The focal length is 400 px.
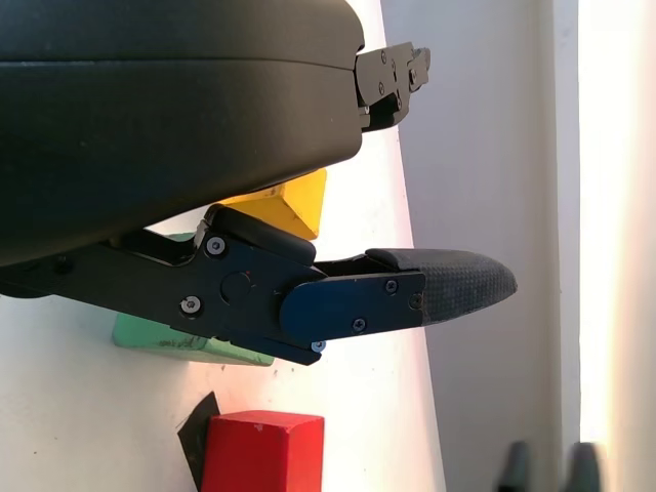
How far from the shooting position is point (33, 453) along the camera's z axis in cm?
12.7

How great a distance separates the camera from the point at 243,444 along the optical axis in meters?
0.188

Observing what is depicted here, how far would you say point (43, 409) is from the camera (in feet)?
0.429

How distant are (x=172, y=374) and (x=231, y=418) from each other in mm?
39

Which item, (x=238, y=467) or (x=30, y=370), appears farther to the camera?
(x=238, y=467)

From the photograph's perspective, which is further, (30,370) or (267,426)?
(267,426)

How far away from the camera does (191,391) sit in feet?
0.626

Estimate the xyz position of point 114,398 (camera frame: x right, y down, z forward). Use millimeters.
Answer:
(-81, 60, 152)

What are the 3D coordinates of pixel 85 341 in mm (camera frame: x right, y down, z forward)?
(-88, 36, 145)

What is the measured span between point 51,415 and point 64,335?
26mm

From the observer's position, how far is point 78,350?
14.3 cm

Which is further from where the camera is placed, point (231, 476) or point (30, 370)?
point (231, 476)

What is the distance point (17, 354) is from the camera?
12.6 cm

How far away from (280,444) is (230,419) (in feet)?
0.094

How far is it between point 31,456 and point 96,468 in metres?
0.025

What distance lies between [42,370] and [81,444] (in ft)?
0.101

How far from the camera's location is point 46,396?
132 mm

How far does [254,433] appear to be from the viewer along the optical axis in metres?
0.188

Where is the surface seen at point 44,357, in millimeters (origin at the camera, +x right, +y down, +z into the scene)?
(-94, 38, 133)

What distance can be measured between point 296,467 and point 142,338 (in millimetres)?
97

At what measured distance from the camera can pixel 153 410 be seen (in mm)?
168
